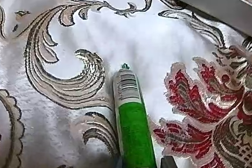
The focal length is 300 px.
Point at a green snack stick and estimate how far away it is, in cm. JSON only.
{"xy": [135, 129], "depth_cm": 15.2}
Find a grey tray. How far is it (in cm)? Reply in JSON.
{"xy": [220, 0], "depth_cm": 27.6}
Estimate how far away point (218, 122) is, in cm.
21.4
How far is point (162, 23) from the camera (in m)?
0.253
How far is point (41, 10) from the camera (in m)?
0.217
